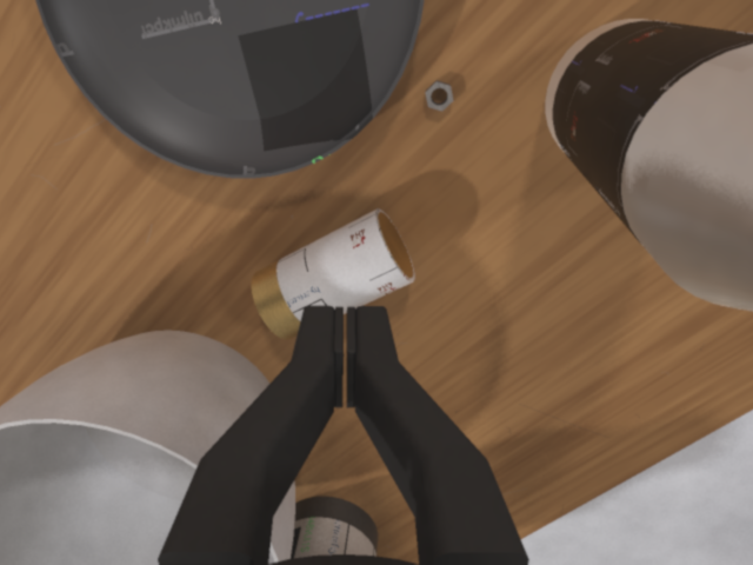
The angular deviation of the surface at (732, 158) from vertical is 23 deg.
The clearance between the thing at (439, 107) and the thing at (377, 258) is 0.04 meters.
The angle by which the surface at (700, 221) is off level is 67 deg.
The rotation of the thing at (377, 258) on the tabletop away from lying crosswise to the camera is 29 deg.
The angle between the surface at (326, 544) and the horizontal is 90 deg.
